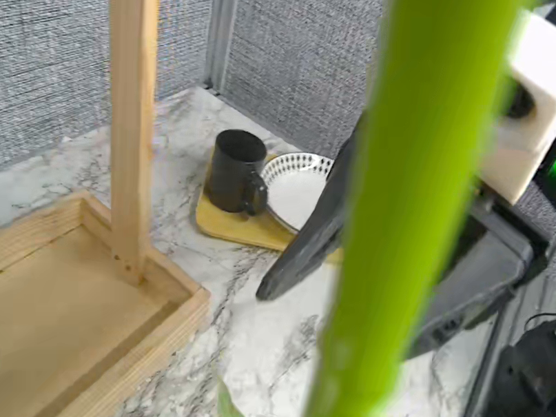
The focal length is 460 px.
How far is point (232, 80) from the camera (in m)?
1.026
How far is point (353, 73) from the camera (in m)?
0.851
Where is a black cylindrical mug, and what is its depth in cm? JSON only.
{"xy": [235, 189], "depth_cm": 68.7}
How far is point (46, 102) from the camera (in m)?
0.740
